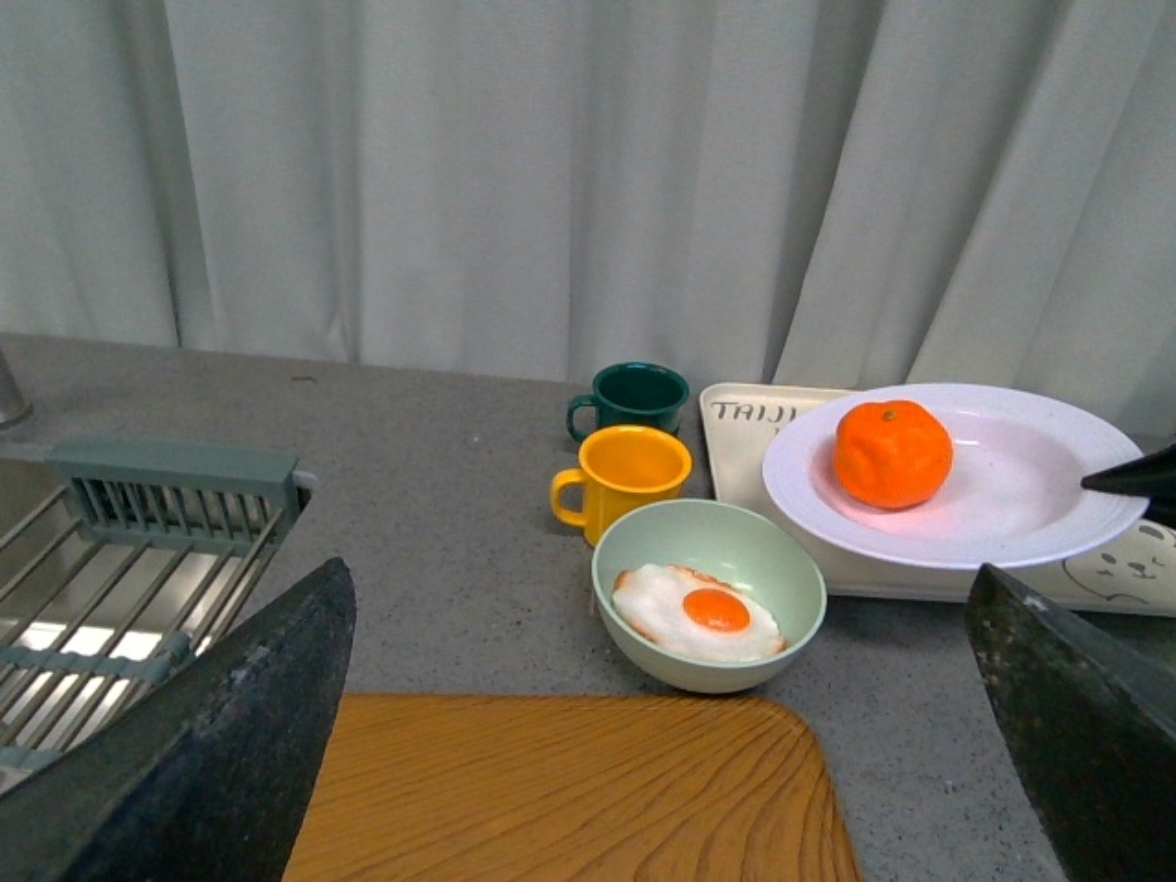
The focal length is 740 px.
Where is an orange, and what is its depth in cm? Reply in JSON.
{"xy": [892, 451], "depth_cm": 44.4}
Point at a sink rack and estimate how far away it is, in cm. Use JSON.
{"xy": [149, 546], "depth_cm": 60.4}
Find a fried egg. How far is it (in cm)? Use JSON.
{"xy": [680, 607], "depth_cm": 44.0}
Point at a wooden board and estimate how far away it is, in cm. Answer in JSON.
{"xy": [544, 789], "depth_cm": 35.7}
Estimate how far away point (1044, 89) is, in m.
0.533
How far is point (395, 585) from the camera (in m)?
0.486
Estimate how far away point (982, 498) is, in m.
0.448
